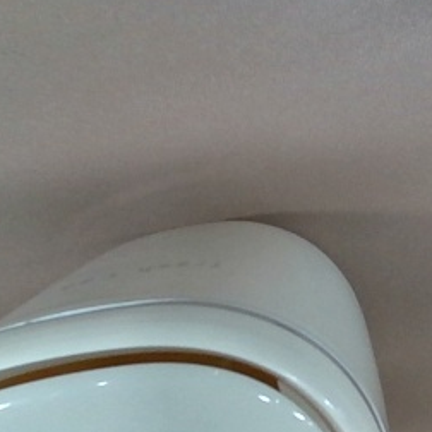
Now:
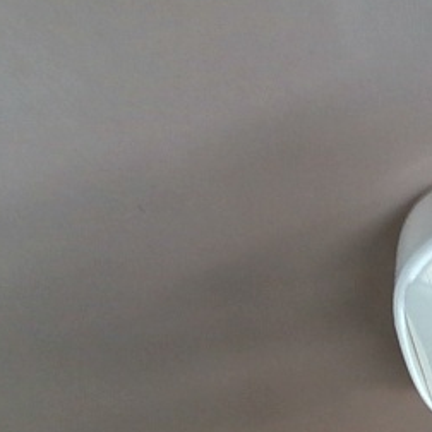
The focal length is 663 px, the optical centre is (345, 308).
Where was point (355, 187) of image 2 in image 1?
[9, 231]
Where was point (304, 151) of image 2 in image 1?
out of view
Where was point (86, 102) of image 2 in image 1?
out of view
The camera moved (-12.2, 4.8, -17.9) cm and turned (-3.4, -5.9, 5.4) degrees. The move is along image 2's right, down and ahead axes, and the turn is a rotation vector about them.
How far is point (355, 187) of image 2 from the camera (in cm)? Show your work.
Match in image 1: (9, 231)
Lens distortion: small
With the camera's turn undone = (9, 231) rotated by (3.4, 5.9, -5.4) degrees = (82, 223)
Disparity in x = 82 − 355 = -273 px
Pixels from centre = 82 − 345 = -263 px
Depth = (focal length × move right − pixels from centre × move ahead) / disparity = (663 × (-12.2) − (-263) × (-17.9)) / (-273) = (-8088.6 − 4707.7) / (-273) = -12796.3 / (-273) = 46.9 cm
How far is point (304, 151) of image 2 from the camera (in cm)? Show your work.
Match in image 1: out of view, so can't triangulate
Estimated depth ≈ 45.7 cm
